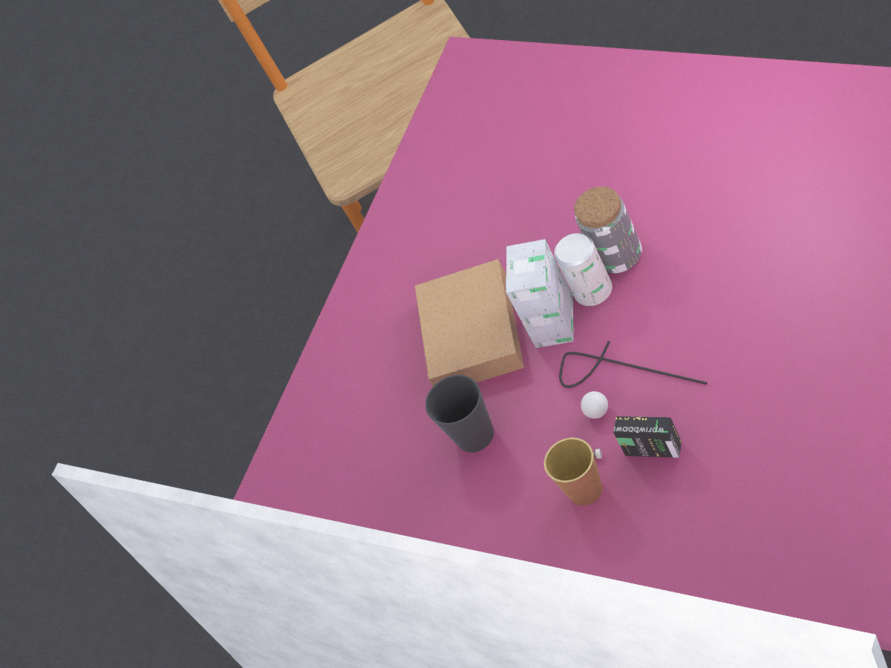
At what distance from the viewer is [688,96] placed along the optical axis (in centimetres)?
332.7

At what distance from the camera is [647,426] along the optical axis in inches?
113.76

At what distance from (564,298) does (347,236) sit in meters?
1.553

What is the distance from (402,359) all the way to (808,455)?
72.4 cm

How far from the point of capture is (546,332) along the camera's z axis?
3098 mm

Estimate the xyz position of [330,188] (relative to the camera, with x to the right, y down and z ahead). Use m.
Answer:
(-0.242, -0.308, 4.049)

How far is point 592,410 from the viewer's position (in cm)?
298.9

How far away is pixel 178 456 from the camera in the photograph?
14.382 ft

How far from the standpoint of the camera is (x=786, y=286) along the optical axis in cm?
303.8

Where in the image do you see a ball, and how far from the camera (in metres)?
(594, 404), 2.987 metres

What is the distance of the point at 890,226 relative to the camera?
303.7 cm

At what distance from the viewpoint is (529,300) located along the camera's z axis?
3025 mm

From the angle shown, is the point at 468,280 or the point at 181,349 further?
the point at 181,349

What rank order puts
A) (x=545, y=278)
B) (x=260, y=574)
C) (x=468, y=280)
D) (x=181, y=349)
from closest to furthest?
1. (x=260, y=574)
2. (x=545, y=278)
3. (x=468, y=280)
4. (x=181, y=349)

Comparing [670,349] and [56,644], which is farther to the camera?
[56,644]

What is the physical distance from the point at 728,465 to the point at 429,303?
601 mm

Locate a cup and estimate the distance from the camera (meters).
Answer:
[460, 412], 3.076 meters

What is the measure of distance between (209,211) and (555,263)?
74.13 inches

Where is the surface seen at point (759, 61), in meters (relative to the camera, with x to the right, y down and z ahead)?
(0.544, -0.471, 3.317)
